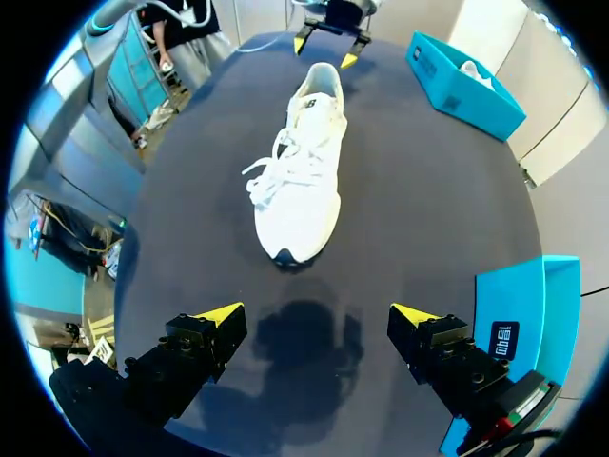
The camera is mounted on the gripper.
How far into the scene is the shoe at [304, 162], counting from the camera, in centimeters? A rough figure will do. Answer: I'd say 20 centimeters.
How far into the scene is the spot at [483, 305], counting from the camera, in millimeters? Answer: Depth: 232 millimeters.
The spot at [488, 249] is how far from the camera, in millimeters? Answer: It's about 267 millimeters away.
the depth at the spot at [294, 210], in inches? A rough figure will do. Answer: That's 8 inches.
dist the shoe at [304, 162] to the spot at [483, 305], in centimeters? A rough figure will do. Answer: 35 centimeters or so.
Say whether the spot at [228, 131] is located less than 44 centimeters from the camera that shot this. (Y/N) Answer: Y
